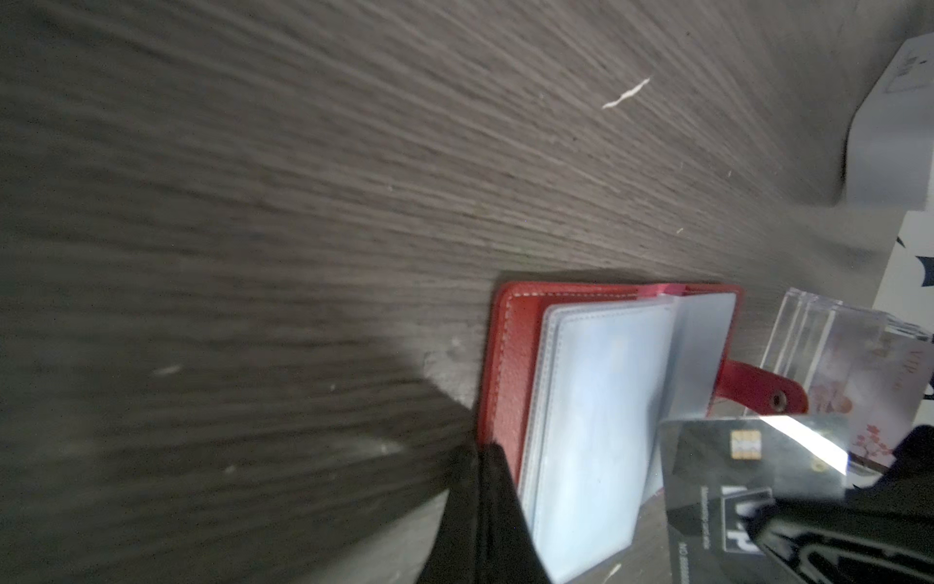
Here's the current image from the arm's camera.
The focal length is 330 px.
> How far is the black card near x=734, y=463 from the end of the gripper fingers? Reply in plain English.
My estimate: 9.2 cm.
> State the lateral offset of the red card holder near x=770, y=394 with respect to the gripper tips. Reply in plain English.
Just about 13.5 cm right.
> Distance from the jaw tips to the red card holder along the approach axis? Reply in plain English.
4.8 cm.
